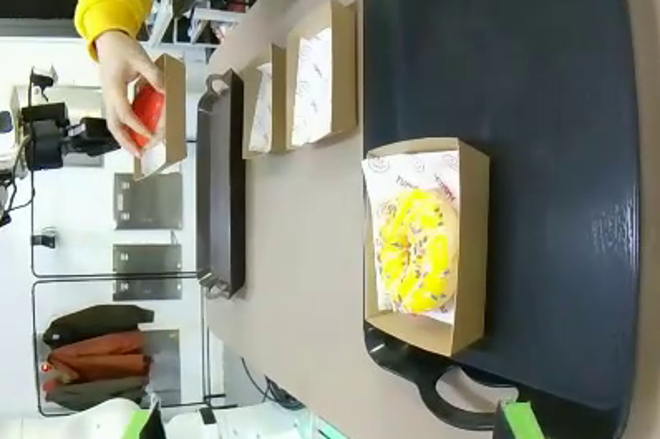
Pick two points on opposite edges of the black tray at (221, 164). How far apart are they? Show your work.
Physical size ≈ 40.9 cm
Opposite edges: (221, 75), (221, 295)
Size in the image = 295 - 75 = 220 px
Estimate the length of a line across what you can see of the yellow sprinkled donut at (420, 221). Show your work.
Physical size ≈ 8.8 cm
Opposite edges: (417, 191), (417, 312)
Size in the image = 312 - 191 = 121 px
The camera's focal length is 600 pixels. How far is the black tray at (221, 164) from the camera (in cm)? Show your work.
Distance = focal length * physical size / size in the image = 600 * 40.9 / 220 = 111.5 cm
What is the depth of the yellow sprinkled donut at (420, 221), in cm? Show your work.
Distance = focal length * physical size / size in the image = 600 * 8.8 / 121 = 43.6 cm
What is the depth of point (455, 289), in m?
0.408
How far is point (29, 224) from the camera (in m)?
3.979
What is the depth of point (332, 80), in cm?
57.8
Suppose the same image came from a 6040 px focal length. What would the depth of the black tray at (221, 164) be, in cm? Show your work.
Distance = focal length * physical size / size in the image = 6040 * 40.9 / 220 = 1122.9 cm
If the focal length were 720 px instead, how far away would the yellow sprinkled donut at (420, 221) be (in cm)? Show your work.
Distance = focal length * physical size / size in the image = 720 * 8.8 / 121 = 52.4 cm
